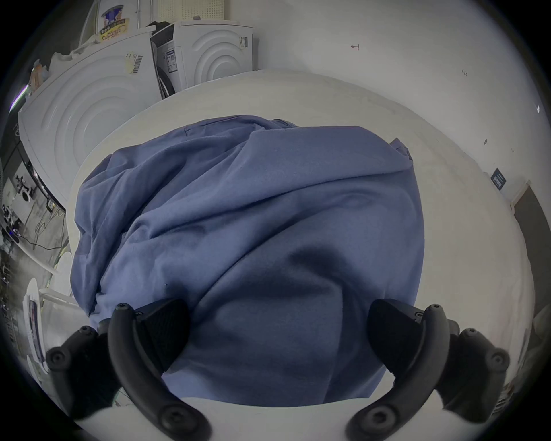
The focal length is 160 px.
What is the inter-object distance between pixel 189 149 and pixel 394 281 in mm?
202

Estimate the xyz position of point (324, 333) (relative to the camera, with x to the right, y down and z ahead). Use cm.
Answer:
(2.4, 5.7, 6.7)

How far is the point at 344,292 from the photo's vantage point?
0.272 feet

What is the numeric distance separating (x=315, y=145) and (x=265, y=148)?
0.04 meters

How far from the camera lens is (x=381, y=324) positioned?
0.197 feet

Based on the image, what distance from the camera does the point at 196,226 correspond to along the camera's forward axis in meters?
0.09

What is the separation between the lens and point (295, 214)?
9.5cm

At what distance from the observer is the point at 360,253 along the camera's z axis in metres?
0.09

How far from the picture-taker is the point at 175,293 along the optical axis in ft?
0.24

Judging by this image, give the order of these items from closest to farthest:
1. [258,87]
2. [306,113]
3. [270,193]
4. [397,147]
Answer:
[270,193], [397,147], [306,113], [258,87]

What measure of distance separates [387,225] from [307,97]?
32.4 centimetres

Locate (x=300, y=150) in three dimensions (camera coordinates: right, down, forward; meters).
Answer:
(0.017, -0.049, 0.106)

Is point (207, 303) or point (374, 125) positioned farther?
point (374, 125)

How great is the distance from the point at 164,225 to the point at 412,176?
228 mm

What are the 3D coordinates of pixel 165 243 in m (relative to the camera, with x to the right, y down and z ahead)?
(-0.066, 0.013, 0.083)

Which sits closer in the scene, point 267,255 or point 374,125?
point 267,255

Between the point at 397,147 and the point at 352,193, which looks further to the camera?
the point at 397,147

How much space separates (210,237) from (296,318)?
0.203 ft

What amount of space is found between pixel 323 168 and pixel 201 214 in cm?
8.2

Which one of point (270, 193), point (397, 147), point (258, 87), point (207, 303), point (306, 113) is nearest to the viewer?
point (207, 303)

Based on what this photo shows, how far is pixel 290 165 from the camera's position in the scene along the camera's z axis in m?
0.10

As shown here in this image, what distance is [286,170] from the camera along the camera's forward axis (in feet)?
0.32

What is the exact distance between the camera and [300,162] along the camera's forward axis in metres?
0.10
